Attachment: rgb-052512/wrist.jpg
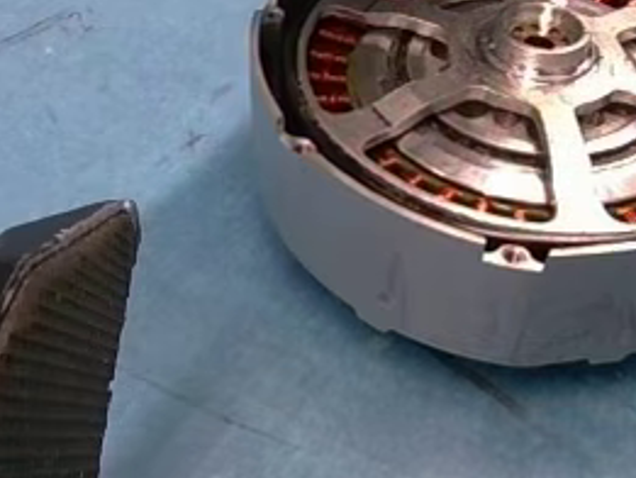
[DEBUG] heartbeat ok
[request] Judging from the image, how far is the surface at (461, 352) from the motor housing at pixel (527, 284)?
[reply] around 0.02 meters
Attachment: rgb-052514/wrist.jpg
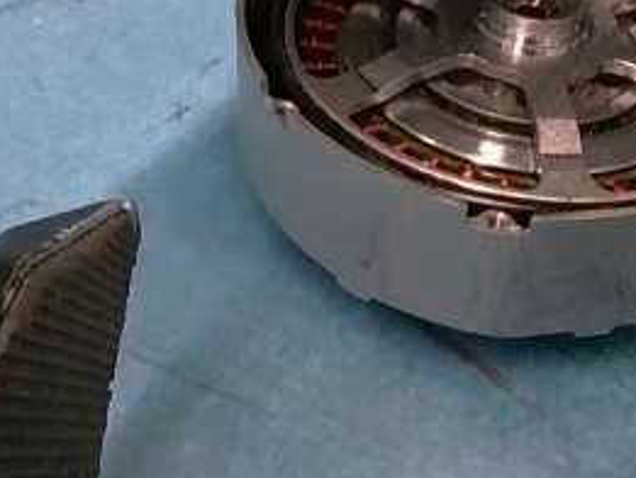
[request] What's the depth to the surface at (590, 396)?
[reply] around 0.14 meters
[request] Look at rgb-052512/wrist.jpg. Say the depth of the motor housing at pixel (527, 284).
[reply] around 0.12 meters
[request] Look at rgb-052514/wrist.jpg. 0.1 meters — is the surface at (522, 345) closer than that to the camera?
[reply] no
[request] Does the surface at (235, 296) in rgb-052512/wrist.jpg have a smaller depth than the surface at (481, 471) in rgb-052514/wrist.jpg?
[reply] no
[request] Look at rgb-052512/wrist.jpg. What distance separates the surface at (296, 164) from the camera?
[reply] around 0.13 meters
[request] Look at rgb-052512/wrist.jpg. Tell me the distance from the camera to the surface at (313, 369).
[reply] around 0.15 meters
